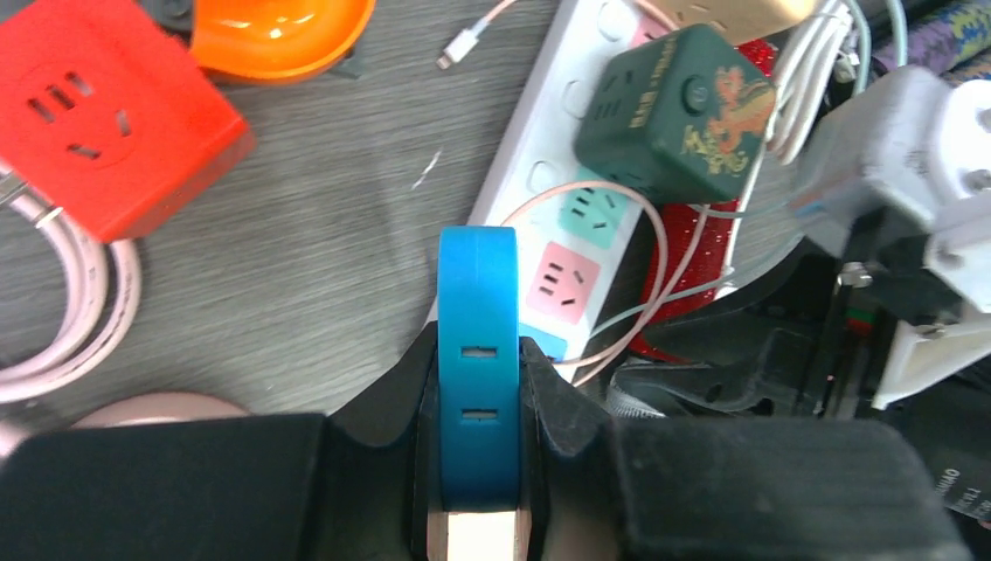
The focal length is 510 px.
> Would the dark green cube plug be right of centre in a horizontally flipped copy of this image?
[A] no
[B] yes
A
> With x increasing rightward, is the step dx from the dark green cube plug to the image centre positive?
[A] yes
[B] no
B
> Viewing this photo on a small screen that starts at the top and scrolls down, which of the dark green cube plug or the white power strip comes into view first?
[A] the white power strip
[B] the dark green cube plug
B
